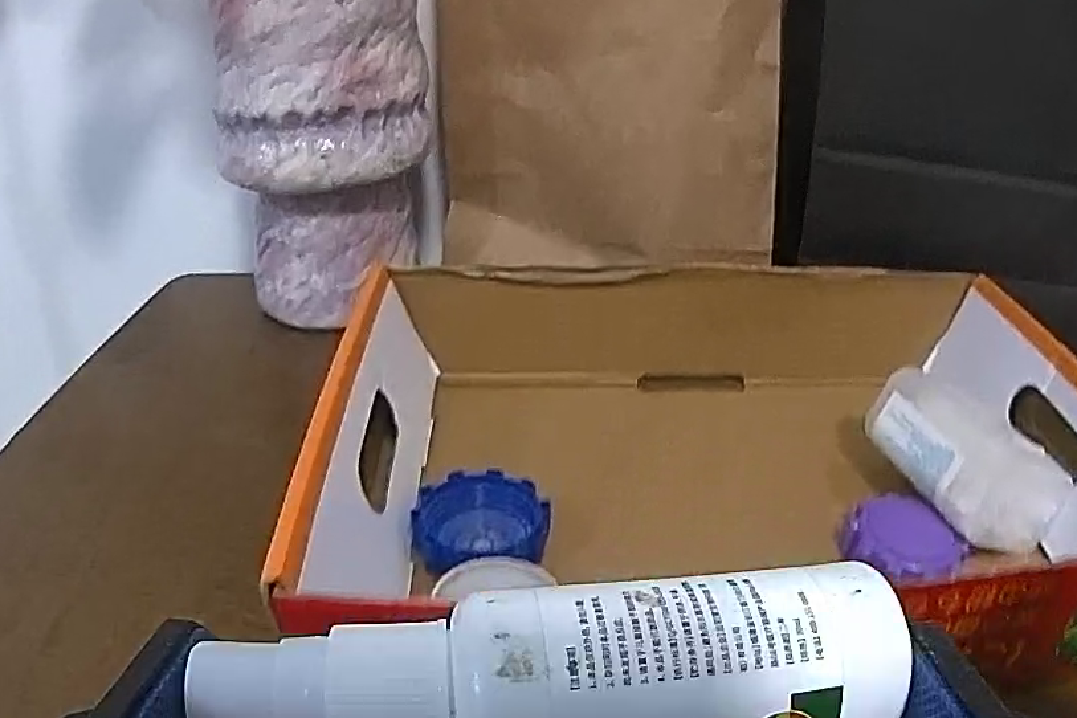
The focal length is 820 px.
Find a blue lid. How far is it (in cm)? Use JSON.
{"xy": [469, 517], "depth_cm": 30.7}
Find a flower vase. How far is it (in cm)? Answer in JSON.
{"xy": [322, 62], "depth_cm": 38.9}
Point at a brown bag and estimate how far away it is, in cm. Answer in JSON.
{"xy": [608, 27], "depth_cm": 42.7}
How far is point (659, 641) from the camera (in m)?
0.095
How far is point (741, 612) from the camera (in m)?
0.098
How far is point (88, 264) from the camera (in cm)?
59.5
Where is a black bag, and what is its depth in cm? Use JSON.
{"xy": [999, 9], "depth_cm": 35.5}
